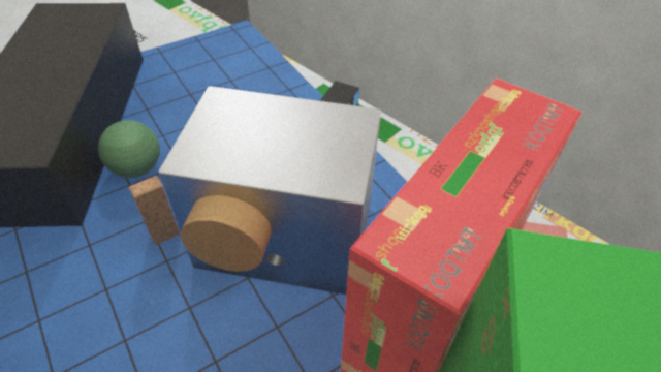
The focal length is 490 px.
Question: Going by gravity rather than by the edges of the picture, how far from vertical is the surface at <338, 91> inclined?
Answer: 90°

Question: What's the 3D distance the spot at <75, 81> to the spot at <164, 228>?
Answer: 0.132 m

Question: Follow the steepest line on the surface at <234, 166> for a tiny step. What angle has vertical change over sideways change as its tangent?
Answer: 0°

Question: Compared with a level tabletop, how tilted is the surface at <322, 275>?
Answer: 90°

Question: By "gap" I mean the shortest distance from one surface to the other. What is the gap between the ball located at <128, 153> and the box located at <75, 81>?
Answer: 0.005 m

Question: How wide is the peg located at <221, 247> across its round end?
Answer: 0.046 m

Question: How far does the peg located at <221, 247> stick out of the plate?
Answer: 0.017 m

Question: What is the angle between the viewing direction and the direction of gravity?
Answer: 42°

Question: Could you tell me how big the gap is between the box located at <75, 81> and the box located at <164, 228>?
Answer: 0.050 m

